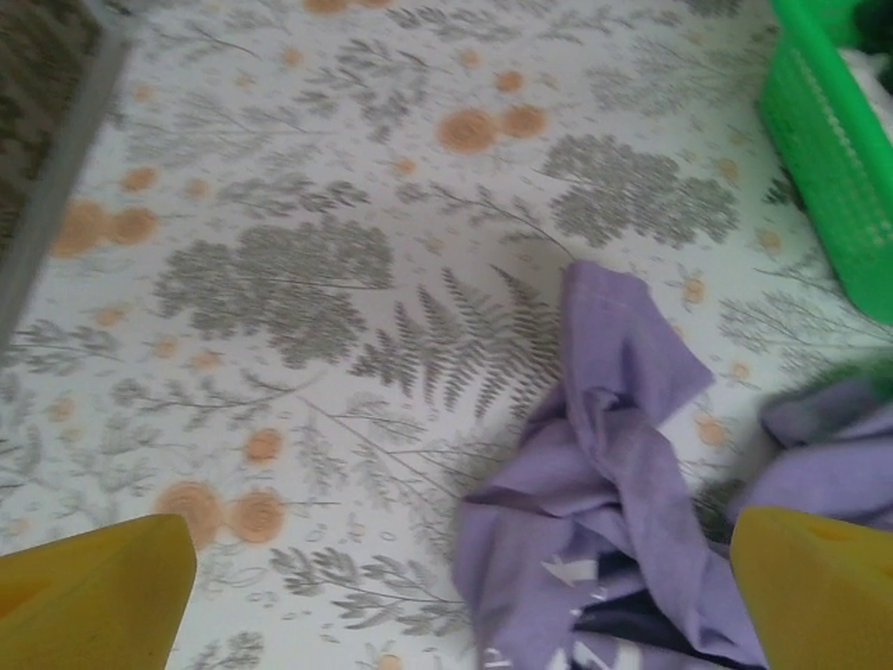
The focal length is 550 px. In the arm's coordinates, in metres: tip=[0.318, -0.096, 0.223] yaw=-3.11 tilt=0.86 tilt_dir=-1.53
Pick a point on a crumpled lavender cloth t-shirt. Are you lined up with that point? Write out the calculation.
Crumpled lavender cloth t-shirt: at (614, 475)
Going straight down, the gripper lands at: (467, 555)
Error right in the picture ≈ 0.066 m
Error up in the picture ≈ 0.032 m
Picture right, in the arm's axes = (cos(yaw), sin(yaw)) = (cos(-3.11), sin(-3.11)) = (-1.000, -0.032)
Picture up, in the arm's axes = (-sin(yaw), cos(yaw)) = (0.032, -1.000)
Move = error right × picture right + error up × picture up = 0.066 × (-1.000, -0.032) + 0.032 × (0.032, -1.000) = (-0.065, -0.034) m
Target = tip + move = (0.318, -0.096) + (-0.065, -0.034) = (0.253, -0.130) m
Distance to move = √((-0.065)² + (-0.034)²) = 0.073 m
Lined up (within 0.02 m)? 0.073 ≥ 0.02, so no
